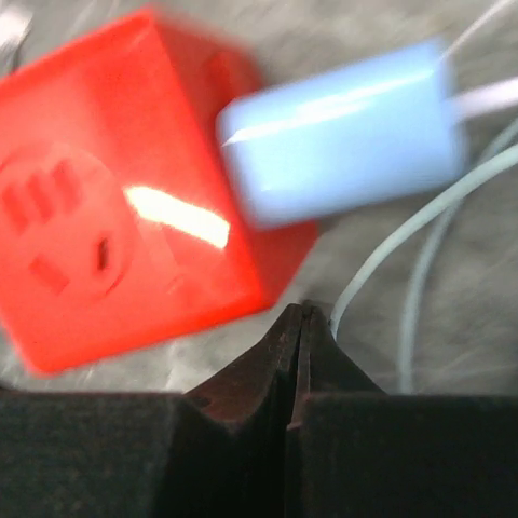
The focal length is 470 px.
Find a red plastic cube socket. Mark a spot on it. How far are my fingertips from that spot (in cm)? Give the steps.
Where the fingertips would meet: at (303, 316), depth ≈ 14.9 cm
Red plastic cube socket: at (66, 166), depth ≈ 8.6 cm
Ahead = object depth − fingertip depth = 8.6 − 14.9 = -6.3 cm
Right of the fingertips ≈ -4.2 cm
Down from the fingertips ≈ -3.5 cm
Distance = √(ahead² + right² + down²) = √((-6.3)² + (-4.2)² + (-3.5)²) = 8.3 cm
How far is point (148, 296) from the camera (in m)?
0.09
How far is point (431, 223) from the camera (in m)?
0.14
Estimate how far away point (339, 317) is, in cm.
14.9
